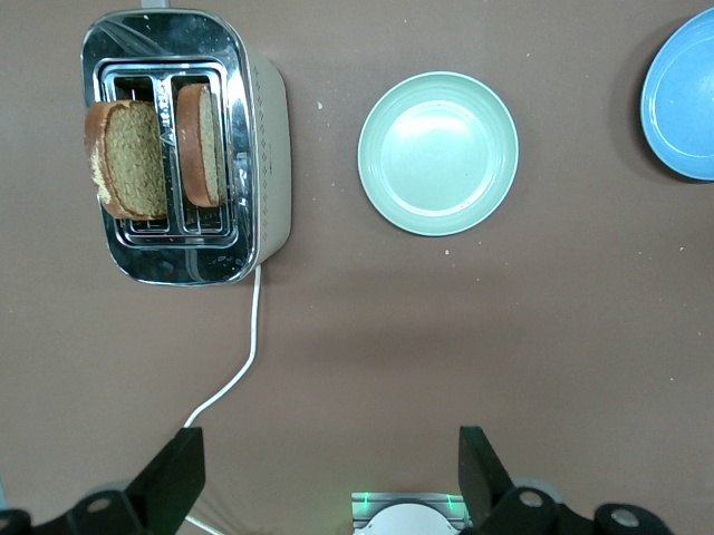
fingertips → the bread slice @ (123, 145):
330 millimeters.
